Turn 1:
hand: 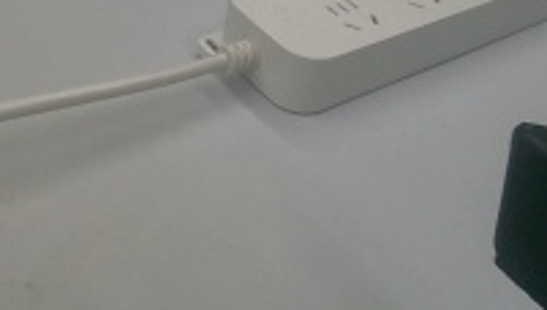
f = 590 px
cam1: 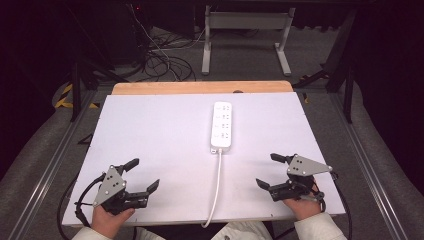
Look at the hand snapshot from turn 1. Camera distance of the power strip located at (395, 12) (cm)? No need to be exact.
It's 29 centimeters away.

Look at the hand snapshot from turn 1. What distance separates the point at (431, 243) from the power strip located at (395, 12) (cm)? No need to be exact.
About 11 centimeters apart.

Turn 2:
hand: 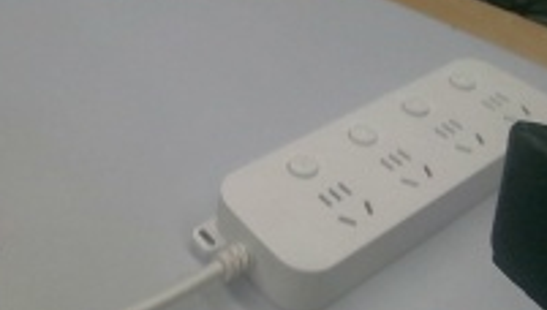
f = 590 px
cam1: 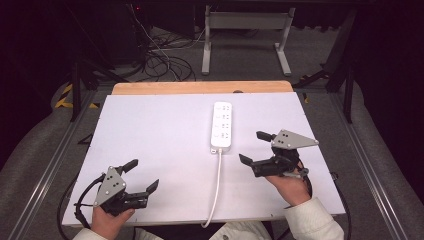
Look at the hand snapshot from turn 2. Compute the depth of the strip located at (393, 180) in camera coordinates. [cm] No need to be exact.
About 30 centimeters.

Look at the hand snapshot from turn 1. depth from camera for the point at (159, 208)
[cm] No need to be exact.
Maybe 22 centimeters.

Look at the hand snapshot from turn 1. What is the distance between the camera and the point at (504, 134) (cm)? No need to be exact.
Roughly 29 centimeters.

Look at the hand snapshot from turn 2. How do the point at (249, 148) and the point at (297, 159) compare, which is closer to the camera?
The point at (297, 159) is closer to the camera.

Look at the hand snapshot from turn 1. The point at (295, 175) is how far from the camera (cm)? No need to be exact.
I'd estimate 24 centimeters.

